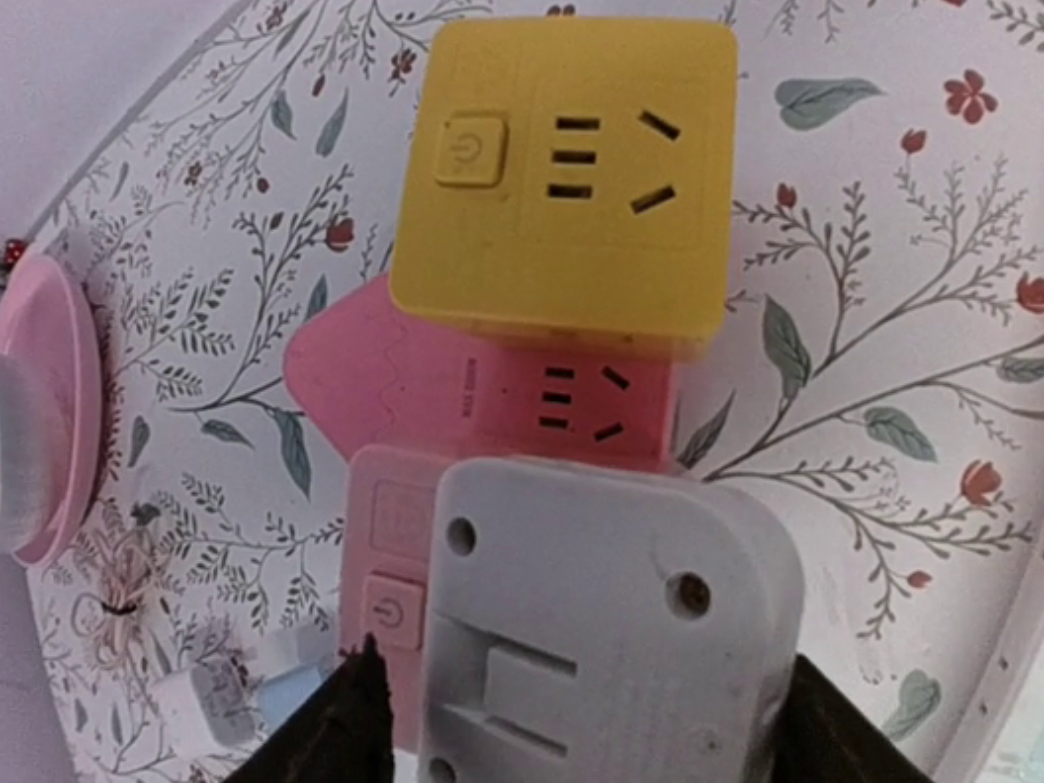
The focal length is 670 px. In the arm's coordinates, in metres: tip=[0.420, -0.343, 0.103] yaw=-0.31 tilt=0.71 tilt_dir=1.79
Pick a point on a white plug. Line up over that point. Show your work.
White plug: at (611, 627)
Where the gripper would land: (576, 688)
Error right in the image ≈ 0.011 m
Error up in the image ≈ 0.015 m
Image right, in the arm's axes = (cos(yaw), sin(yaw)) = (cos(-0.31), sin(-0.31)) = (0.952, -0.305)
Image up, in the arm's axes = (-sin(yaw), cos(yaw)) = (0.305, 0.952)
Move = error right * image right + error up * image up = 0.011 * (0.952, -0.305) + 0.015 * (0.305, 0.952) = (0.015, 0.011) m
Target = tip + move = (0.420, -0.343) + (0.015, 0.011) = (0.435, -0.332) m
Distance to move = sqrt(0.015^2 + 0.011^2) = 0.019 m
Lined up to begin with (within 0.02 m)? 0.019 < 0.02, so yes
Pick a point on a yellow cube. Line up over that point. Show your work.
Yellow cube: at (568, 192)
Where the gripper would land: (576, 688)
Error right in the image ≈ -0.003 m
Error up in the image ≈ 0.080 m
Image right, in the arm's axes = (cos(yaw), sin(yaw)) = (cos(-0.31), sin(-0.31)) = (0.952, -0.305)
Image up, in the arm's axes = (-sin(yaw), cos(yaw)) = (0.305, 0.952)
Move = error right * image right + error up * image up = -0.003 * (0.952, -0.305) + 0.080 * (0.305, 0.952) = (0.022, 0.077) m
Target = tip + move = (0.420, -0.343) + (0.022, 0.077) = (0.442, -0.266) m
Distance to move = sqrt(0.022^2 + 0.077^2) = 0.080 m
Lined up to begin with (within 0.02 m)? 0.080 >= 0.02, so no
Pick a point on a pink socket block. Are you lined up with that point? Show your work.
Pink socket block: at (586, 410)
Where the gripper would land: (576, 688)
Error right in the image ≈ -0.009 m
Error up in the image ≈ 0.045 m
Image right, in the arm's axes = (cos(yaw), sin(yaw)) = (cos(-0.31), sin(-0.31)) = (0.952, -0.305)
Image up, in the arm's axes = (-sin(yaw), cos(yaw)) = (0.305, 0.952)
Move = error right * image right + error up * image up = -0.009 * (0.952, -0.305) + 0.045 * (0.305, 0.952) = (0.005, 0.046) m
Target = tip + move = (0.420, -0.343) + (0.005, 0.046) = (0.425, -0.297) m
Distance to move = sqrt(0.005^2 + 0.046^2) = 0.046 m
Lined up (within 0.02 m)? 0.046 >= 0.02, so no
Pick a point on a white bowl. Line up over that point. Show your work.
White bowl: at (10, 426)
Where the gripper would land: (576, 688)
Error right in the image ≈ -0.336 m
Error up in the image ≈ 0.037 m
Image right, in the arm's axes = (cos(yaw), sin(yaw)) = (cos(-0.31), sin(-0.31)) = (0.952, -0.305)
Image up, in the arm's axes = (-sin(yaw), cos(yaw)) = (0.305, 0.952)
Move = error right * image right + error up * image up = -0.336 * (0.952, -0.305) + 0.037 * (0.305, 0.952) = (-0.309, 0.138) m
Target = tip + move = (0.420, -0.343) + (-0.309, 0.138) = (0.111, -0.205) m
Distance to move = sqrt((-0.309)^2 + 0.138^2) = 0.338 m
Lined up to begin with (within 0.02 m)? 0.338 >= 0.02, so no
